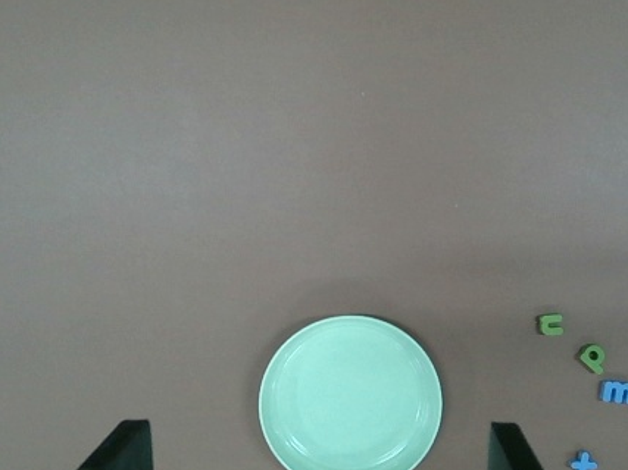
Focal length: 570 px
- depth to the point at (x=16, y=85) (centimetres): 64
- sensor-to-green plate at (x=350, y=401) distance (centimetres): 64
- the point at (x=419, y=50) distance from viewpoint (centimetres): 62
